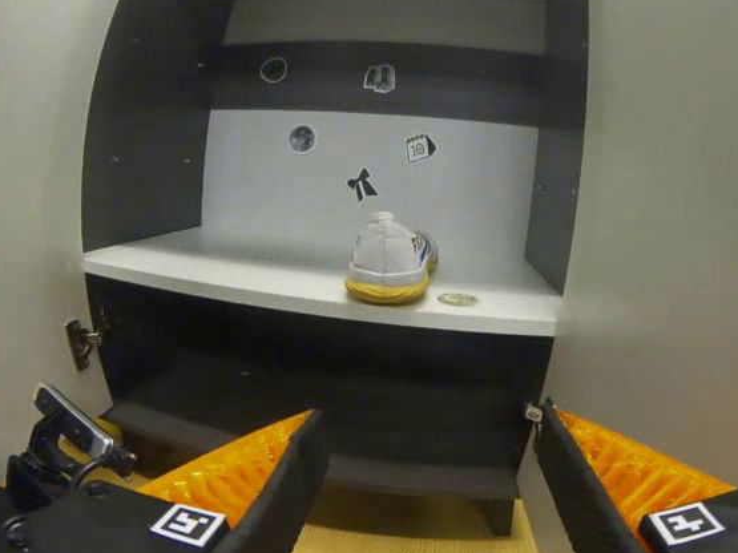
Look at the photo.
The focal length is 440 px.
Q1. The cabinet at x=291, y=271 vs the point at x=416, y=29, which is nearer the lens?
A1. the cabinet at x=291, y=271

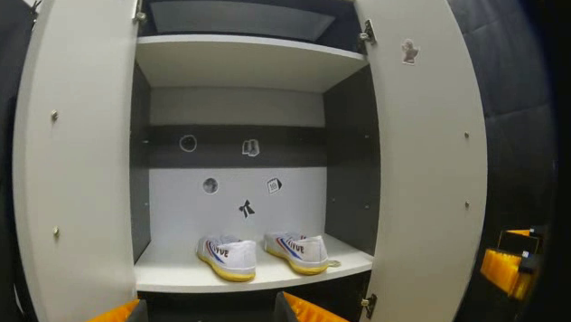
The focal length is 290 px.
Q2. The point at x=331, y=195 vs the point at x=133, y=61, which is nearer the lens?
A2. the point at x=133, y=61

